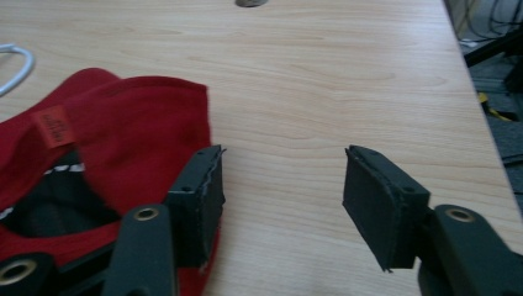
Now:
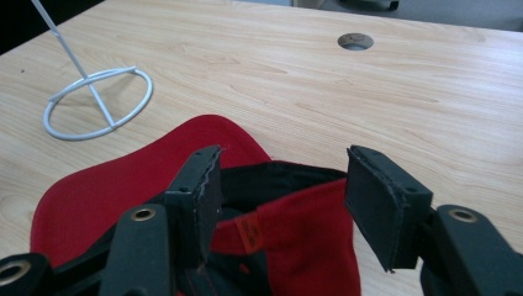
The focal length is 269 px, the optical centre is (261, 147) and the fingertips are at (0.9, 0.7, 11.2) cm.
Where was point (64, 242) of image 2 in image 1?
out of view
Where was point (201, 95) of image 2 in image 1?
[89, 63]
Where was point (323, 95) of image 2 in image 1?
[216, 47]
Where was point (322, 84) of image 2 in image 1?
[216, 38]
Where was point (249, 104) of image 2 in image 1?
[140, 64]
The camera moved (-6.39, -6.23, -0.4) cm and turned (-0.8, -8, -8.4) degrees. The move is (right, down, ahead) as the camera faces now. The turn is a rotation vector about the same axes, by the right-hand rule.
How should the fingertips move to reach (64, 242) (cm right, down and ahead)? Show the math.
Same point in image 1: out of view, so can't triangulate
Depth by eye ≈ 21.2 cm
Right of the camera = (x - centre x) * depth / focal length = (64 - 261) * 21.2 / 269 = -15.5 cm
Down from the camera = (y - centre y) * depth / focal length = (242 - 147) * 21.2 / 269 = 7.5 cm
Offset = (right, down, depth) - fingertips = (-15.5, 7.5, 21.2) - (0.9, 0.7, 11.2) = (-16.4, 6.8, 10.0) cm
If I closed now, would that point be between the fingertips? no
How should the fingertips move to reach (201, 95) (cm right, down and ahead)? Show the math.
Same point in image 1: (89, 63)
Lens distortion: small
Corrected for the turn = (89, 63) rotated by (0.8, 8, 8.4) degrees = (150, 45)
Shift in x = 150 - 201 = -51 px
Pixels from centre = 150 - 261 = -111 px
Depth = (focal length * move right - pixels from centre * move ahead) / shift = (269 * (-6.39) - (-111) * (-0.4)) / (-51) = (-1718.91 - 44.4) / (-51) = -1763.31 / (-51) = 34.6 cm
Right of the camera = (x - centre x) * depth / focal length = (201 - 261) * 34.6 / 269 = -7.7 cm
Down from the camera = (y - centre y) * depth / focal length = (95 - 147) * 34.6 / 269 = -6.7 cm
Offset = (right, down, depth) - fingertips = (-7.7, -6.7, 34.6) - (0.9, 0.7, 11.2) = (-8.6, -7.4, 23.4) cm
If I closed now, would that point be between the fingertips? no
